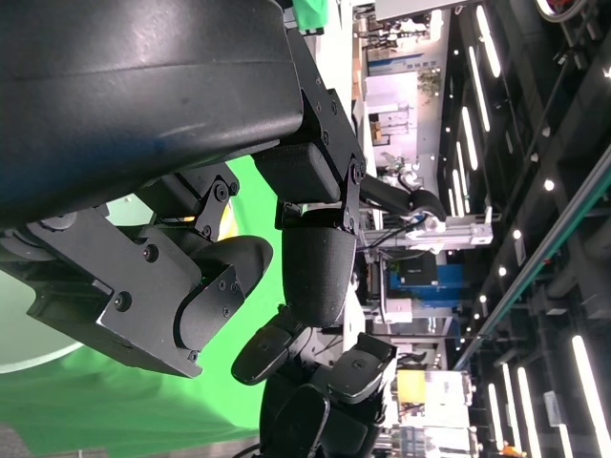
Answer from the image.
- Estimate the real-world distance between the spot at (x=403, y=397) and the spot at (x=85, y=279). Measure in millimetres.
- Approximately 1580 millimetres.
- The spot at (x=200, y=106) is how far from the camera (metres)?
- Approximately 0.066 metres.
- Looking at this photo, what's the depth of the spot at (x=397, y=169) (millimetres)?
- Approximately 2473 millimetres.
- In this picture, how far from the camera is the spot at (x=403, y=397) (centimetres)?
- Approximately 145.6 centimetres.
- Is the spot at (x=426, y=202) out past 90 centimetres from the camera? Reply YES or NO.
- YES.
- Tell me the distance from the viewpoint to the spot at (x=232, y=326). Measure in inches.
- Approximately 20.8 inches.
